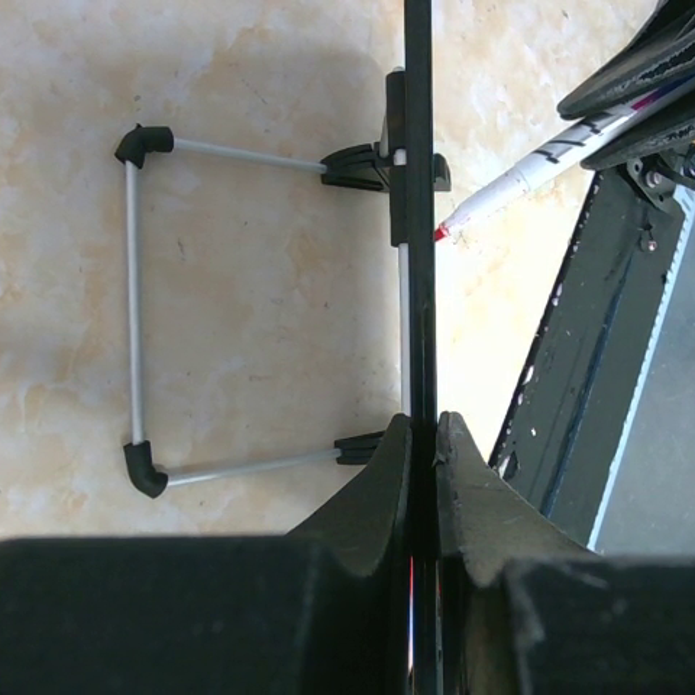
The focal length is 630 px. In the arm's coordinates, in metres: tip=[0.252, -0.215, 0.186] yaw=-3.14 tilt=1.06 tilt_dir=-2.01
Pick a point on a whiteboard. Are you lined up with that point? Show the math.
Whiteboard: pixel (419, 333)
Spot straight below the gripper: (200, 400)
Gap right in the picture ≈ -0.012 m (measured in the arm's xy plane; from this camera angle, the point appears right of the landing spot)
Gap up in the picture ≈ 0.022 m
Picture right, in the arm's axes = (cos(yaw), sin(yaw)) = (cos(-3.14), sin(-3.14)) = (-1.000, -0.002)
Picture up, in the arm's axes = (-sin(yaw), cos(yaw)) = (0.002, -1.000)
Move = gap right × picture right + gap up × picture up = -0.012 × (-1.000, -0.002) + 0.022 × (0.002, -1.000) = (0.012, -0.022) m
Goal = tip + move = (0.252, -0.215) + (0.012, -0.022) = (0.264, -0.237) m
Distance to move = √(0.012² + (-0.022)²) = 0.025 m
Lined up (within 0.02 m)? 0.025 ≥ 0.02, so no
